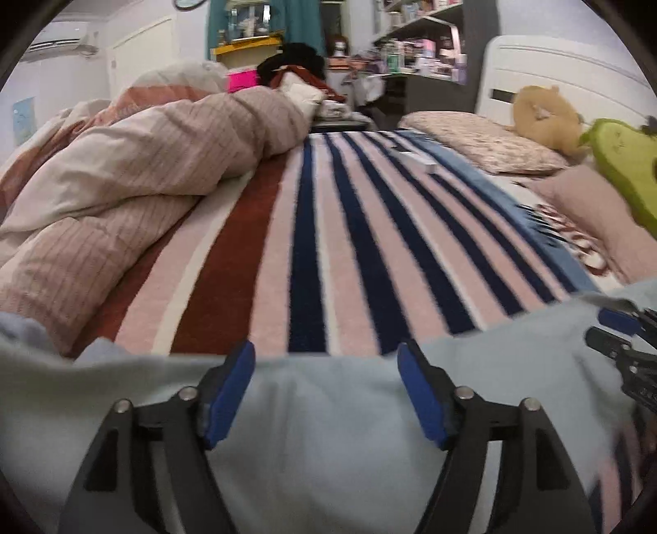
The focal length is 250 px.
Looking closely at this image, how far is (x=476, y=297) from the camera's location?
0.735ft

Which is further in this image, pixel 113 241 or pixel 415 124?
pixel 415 124

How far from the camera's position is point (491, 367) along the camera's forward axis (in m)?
0.162

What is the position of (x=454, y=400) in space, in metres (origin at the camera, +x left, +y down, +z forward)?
(-0.043, 0.042, 0.070)

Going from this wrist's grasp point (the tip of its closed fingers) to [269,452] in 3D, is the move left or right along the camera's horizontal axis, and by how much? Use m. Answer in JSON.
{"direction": "left", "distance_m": 0.033}

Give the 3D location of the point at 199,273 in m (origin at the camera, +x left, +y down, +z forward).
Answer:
(0.144, -0.004, 0.262)

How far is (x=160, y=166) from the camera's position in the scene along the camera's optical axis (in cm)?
27.9

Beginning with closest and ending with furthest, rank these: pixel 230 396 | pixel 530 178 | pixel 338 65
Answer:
pixel 230 396, pixel 530 178, pixel 338 65

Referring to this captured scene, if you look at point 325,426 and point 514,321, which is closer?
point 325,426

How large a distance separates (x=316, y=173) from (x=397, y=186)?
0.170 meters

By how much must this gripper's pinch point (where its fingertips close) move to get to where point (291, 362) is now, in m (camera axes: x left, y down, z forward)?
(0.023, 0.022, 0.028)

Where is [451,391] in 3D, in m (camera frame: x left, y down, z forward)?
(-0.044, 0.040, 0.074)

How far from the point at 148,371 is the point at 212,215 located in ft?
0.937

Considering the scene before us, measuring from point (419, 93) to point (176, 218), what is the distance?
1134mm

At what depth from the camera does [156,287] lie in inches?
9.54

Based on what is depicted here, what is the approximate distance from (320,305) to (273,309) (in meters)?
0.043

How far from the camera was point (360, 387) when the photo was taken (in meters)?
0.150

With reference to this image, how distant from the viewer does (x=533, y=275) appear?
0.788 feet

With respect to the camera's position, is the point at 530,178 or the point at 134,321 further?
the point at 530,178

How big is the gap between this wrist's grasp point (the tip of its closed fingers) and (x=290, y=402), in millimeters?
50

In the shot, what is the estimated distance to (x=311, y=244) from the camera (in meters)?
0.300

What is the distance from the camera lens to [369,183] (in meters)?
0.446

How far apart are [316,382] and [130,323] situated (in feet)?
0.675

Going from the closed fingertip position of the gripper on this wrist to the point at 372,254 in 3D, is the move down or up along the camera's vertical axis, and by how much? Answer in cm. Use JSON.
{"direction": "up", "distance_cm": 6.1}

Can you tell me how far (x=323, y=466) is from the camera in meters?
0.117

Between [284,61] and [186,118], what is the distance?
1.506 meters

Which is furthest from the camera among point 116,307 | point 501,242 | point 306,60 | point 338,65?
point 338,65
